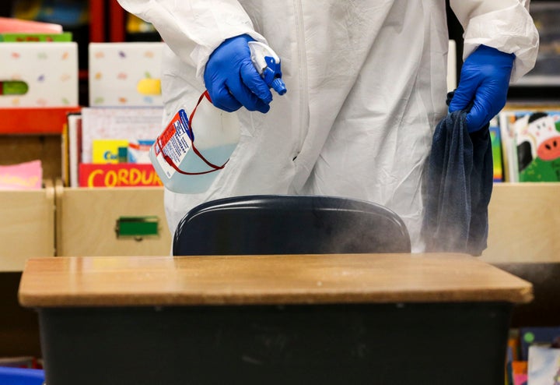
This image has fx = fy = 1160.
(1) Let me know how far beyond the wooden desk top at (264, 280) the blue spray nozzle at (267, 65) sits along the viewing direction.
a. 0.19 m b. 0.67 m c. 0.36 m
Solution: c.
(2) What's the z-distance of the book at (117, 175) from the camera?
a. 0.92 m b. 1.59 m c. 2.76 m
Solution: c.
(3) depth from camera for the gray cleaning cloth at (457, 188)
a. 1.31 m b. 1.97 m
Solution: b.
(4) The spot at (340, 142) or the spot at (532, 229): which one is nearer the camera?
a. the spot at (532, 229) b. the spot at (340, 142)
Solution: b.
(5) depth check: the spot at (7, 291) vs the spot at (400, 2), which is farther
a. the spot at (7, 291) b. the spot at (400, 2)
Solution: a.
